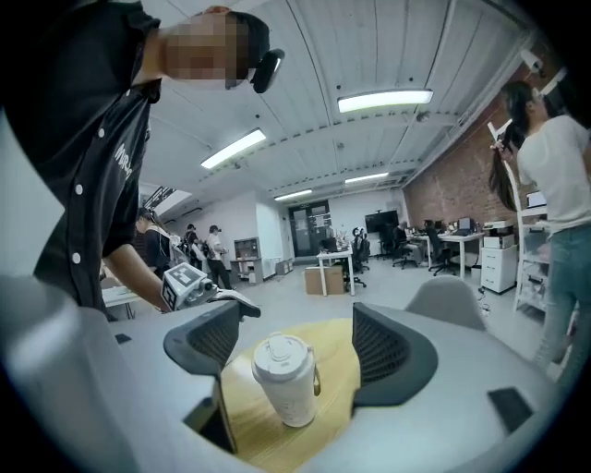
Prompt: From the camera, how far is pixel [328, 224]?
[1] 3.5m [2] 5.5m
Response: [2]

Prompt: Figure out whether pixel [421, 237] or pixel [377, 221] is nearer the camera.
[1] pixel [377, 221] [2] pixel [421, 237]
Response: [2]

Prompt: Can you tell if pixel [301, 118] is more than 1m away from the camera?
[1] Yes [2] No
Response: [1]

Prompt: what depth is pixel [394, 188] at
[1] 8.8m [2] 4.7m
Response: [2]

